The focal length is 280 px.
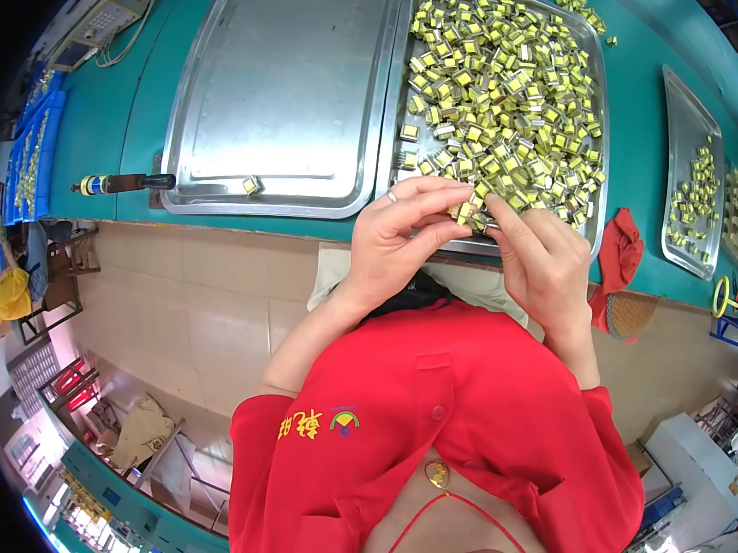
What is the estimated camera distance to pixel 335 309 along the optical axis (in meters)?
0.262

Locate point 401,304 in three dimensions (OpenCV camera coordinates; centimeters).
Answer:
(4.1, 3.6, 35.4)

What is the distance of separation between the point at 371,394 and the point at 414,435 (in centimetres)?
4.5

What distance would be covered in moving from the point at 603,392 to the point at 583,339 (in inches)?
4.74

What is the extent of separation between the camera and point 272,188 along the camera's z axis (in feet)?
1.032

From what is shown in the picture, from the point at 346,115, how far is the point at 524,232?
0.748 ft

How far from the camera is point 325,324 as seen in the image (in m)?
0.273

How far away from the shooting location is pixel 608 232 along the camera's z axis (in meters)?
0.281

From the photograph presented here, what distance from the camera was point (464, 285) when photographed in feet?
1.461

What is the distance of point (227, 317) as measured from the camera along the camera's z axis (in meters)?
1.164

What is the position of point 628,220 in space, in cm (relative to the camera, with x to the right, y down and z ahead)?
(36.2, -8.3, 26.6)

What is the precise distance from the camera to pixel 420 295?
375 millimetres

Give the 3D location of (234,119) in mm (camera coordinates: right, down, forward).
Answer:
(-174, -196, 287)

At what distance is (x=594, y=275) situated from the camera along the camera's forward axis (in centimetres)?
30.5

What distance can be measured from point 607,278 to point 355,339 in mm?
355

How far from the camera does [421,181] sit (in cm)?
21.4

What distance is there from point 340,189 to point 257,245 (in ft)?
2.773
